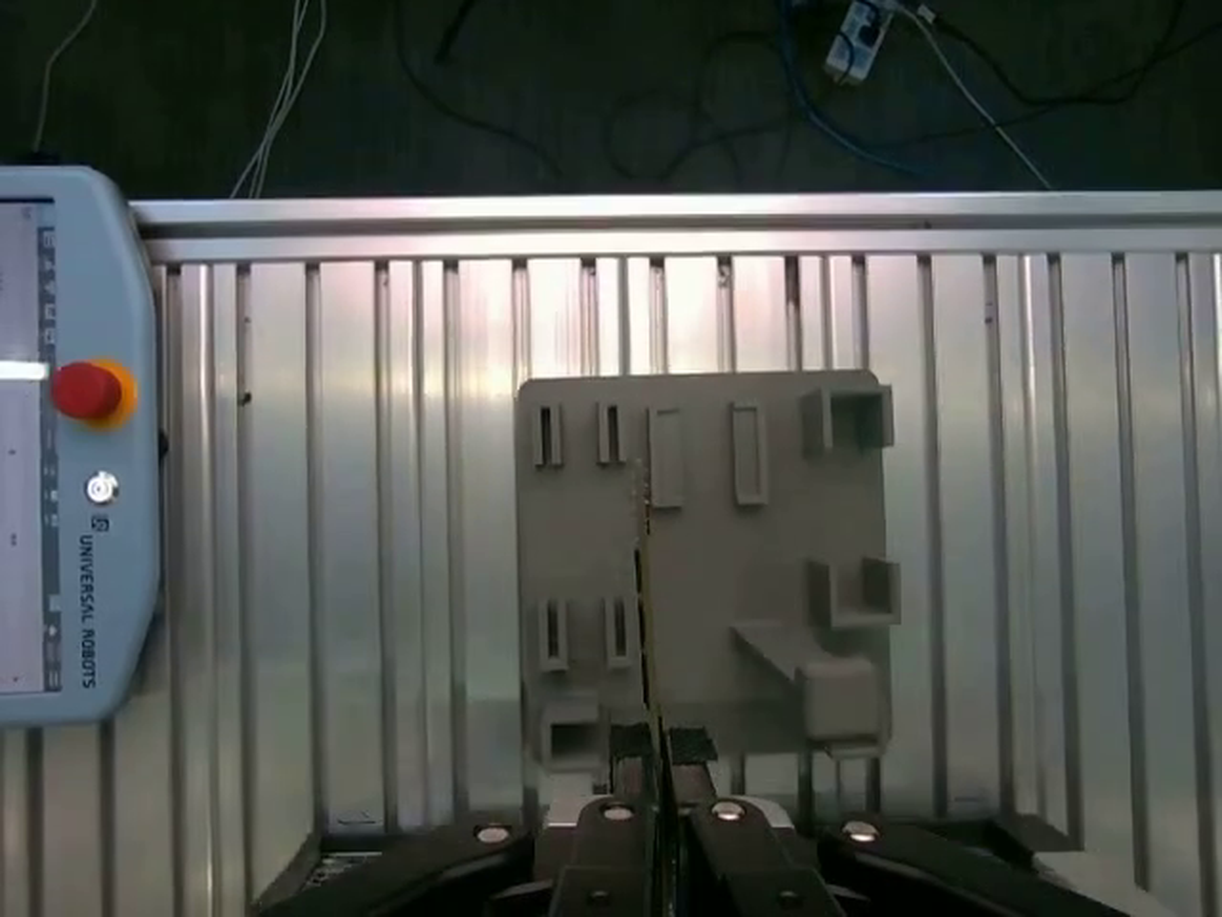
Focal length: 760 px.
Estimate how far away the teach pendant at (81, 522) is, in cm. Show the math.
Physical size ≈ 29.0 cm
Opposite edges: (81, 169), (81, 721)
Size in the image = 721 - 169 = 552 px
Distance = focal length · physical size / size in the image = 760 · 29.0 / 552 = 39.9 cm
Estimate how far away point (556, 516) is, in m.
0.43
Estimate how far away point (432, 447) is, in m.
0.43
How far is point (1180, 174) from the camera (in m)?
1.35
